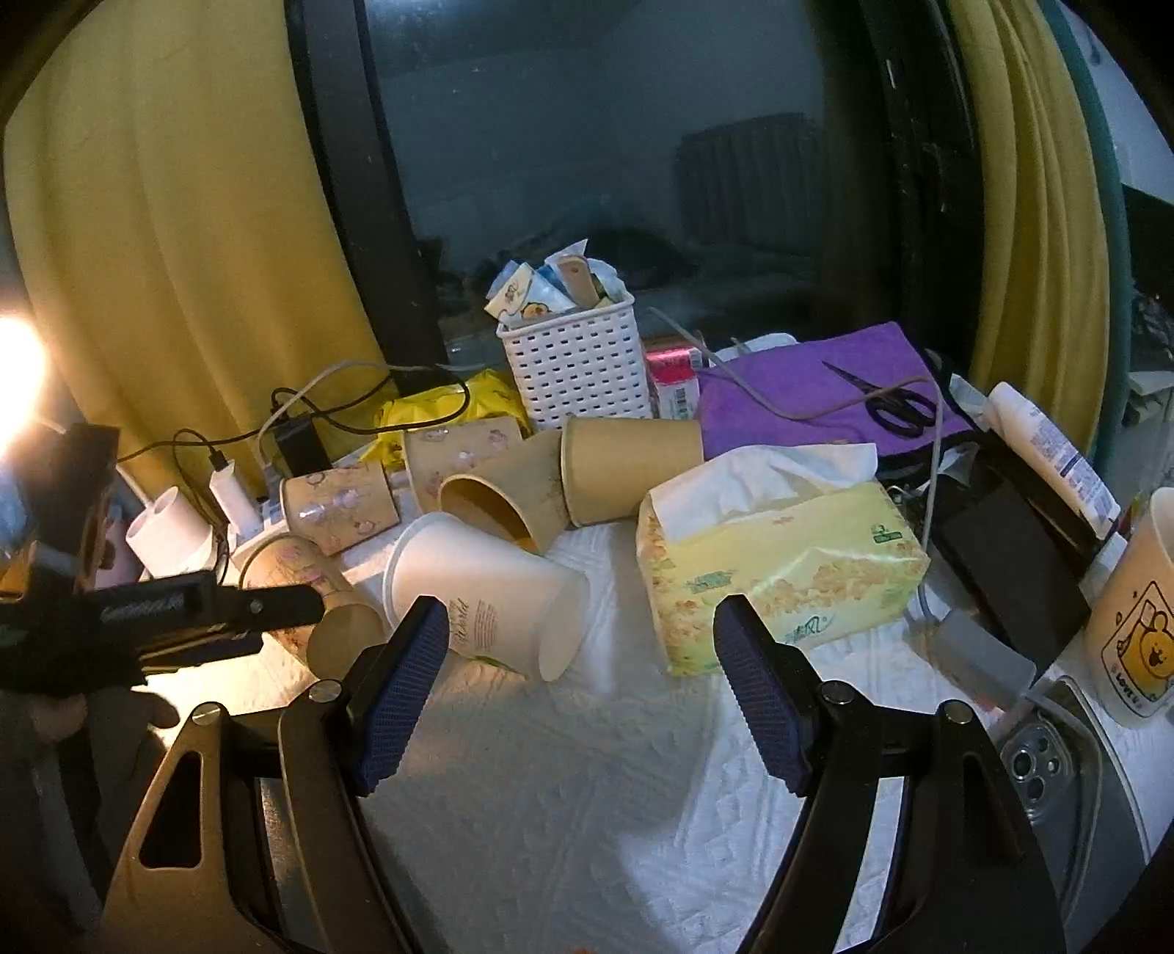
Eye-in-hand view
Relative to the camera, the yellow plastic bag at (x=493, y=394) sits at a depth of 36cm.
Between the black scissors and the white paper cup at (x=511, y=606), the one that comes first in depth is the white paper cup.
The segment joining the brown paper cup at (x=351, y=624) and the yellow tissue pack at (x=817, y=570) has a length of 23cm.
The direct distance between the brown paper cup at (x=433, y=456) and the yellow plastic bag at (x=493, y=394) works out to 9cm.
